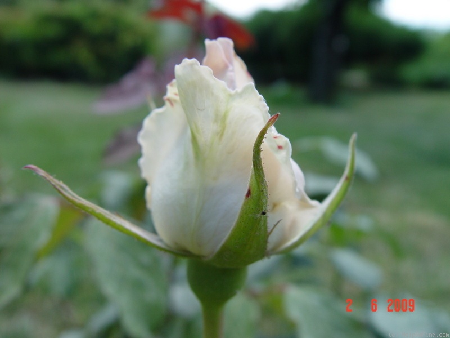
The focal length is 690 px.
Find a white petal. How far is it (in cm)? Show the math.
Position in the image: (199, 158)
Edges: (186, 249), (211, 71)
Apparent span = sqrt((211 - 186)^2 + (249 - 71)^2) = 180 px
Actual span ≈ 3.0 cm
Depth = focal length * actual span / apparent span = 690 * 3.0 / 180 = 11.5 cm
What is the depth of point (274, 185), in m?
0.116
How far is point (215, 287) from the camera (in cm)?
11.9
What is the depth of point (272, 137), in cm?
11.1
